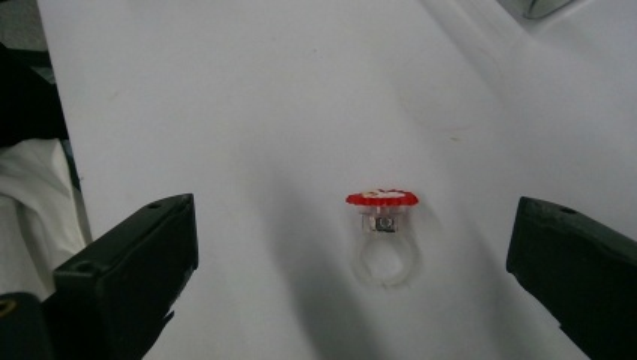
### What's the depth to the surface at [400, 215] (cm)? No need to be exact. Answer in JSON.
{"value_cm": 12}

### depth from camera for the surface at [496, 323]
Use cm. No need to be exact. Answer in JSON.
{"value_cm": 10}

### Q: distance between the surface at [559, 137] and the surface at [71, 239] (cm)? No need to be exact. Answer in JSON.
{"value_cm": 32}

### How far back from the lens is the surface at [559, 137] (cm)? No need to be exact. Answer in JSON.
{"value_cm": 11}

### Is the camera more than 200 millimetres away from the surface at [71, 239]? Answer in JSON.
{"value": true}

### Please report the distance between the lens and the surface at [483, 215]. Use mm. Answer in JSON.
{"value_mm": 113}

